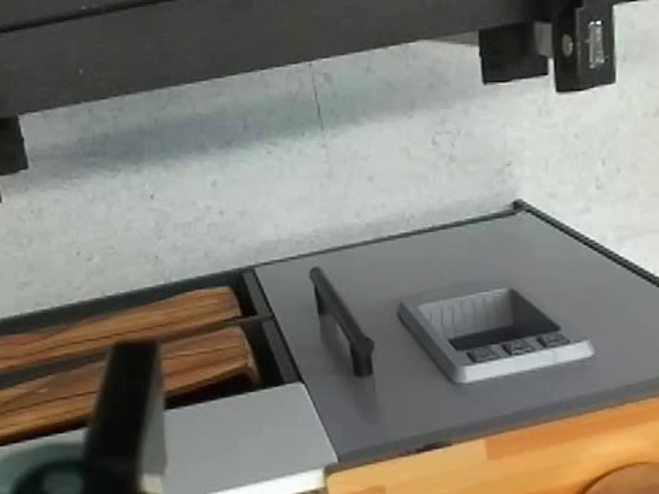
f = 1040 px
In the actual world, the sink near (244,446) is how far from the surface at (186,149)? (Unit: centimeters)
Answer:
51.7 centimeters
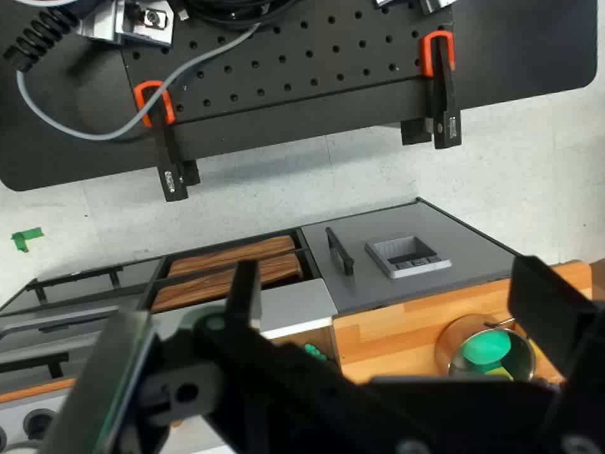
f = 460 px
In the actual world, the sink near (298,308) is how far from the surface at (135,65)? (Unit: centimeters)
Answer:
42.5 centimeters
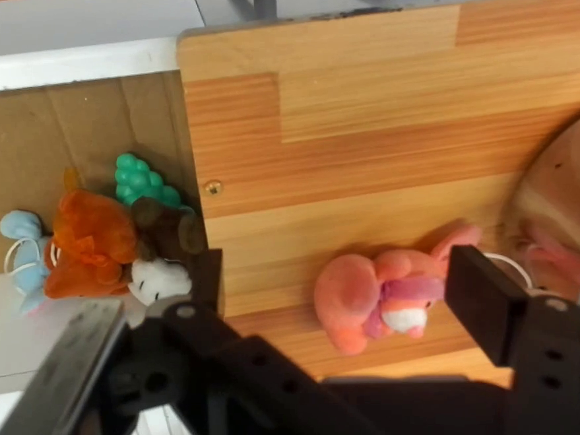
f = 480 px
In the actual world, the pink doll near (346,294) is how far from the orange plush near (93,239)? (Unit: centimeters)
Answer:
13.3 centimeters
